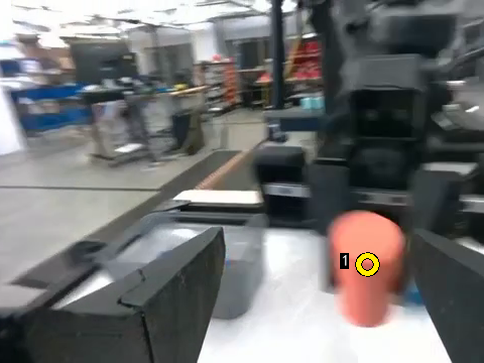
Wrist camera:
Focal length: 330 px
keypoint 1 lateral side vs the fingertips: right
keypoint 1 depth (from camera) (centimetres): 13.6
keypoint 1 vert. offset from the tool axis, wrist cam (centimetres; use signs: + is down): 2.2
